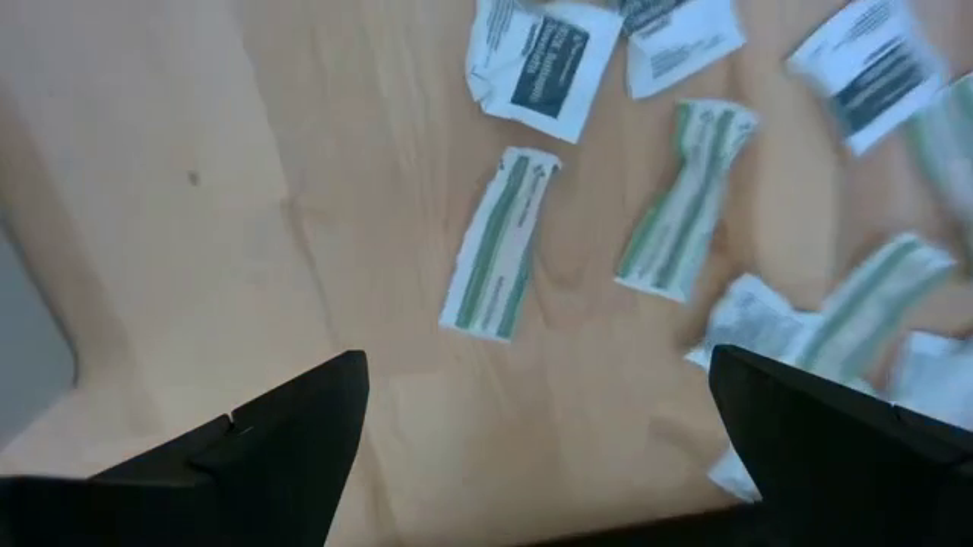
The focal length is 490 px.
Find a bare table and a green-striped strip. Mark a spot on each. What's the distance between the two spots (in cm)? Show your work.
Bare table: pixel (228, 228), depth ≈ 20.7 cm
Green-striped strip: pixel (499, 262), depth ≈ 21.8 cm
Offset in the image plane ≈ 11.5 cm
Depth offset = 21.8 - 20.7 = 1.1 cm
Total distance = √(offset in the image plane² + depth offset²) = √(11.5² + 1.1²) = 11.6 cm
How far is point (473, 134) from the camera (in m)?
0.199
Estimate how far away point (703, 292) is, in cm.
22.8
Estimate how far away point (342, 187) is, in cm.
20.4
